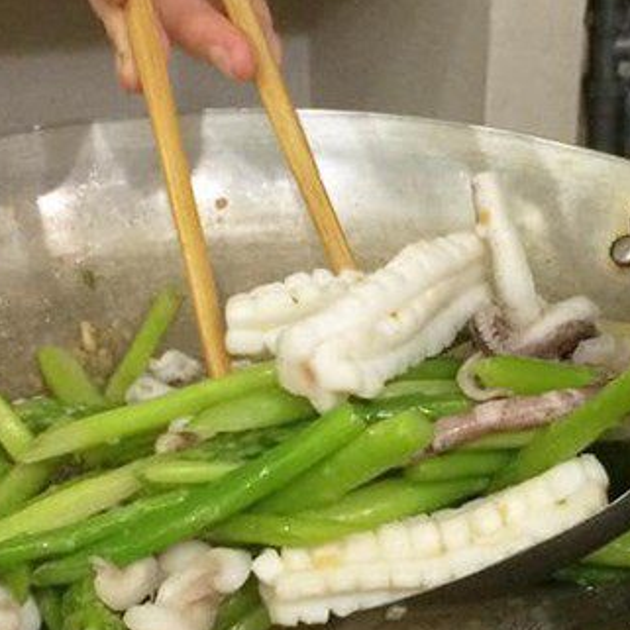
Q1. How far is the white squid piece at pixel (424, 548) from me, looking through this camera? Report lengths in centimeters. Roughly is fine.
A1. Roughly 68 centimeters.

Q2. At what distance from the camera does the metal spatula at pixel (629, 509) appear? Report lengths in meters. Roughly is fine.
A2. Roughly 0.69 meters.

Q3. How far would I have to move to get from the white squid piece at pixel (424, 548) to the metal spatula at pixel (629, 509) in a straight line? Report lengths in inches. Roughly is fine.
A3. Roughly 2 inches.

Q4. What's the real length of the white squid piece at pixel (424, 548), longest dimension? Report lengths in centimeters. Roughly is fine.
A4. Roughly 9 centimeters.

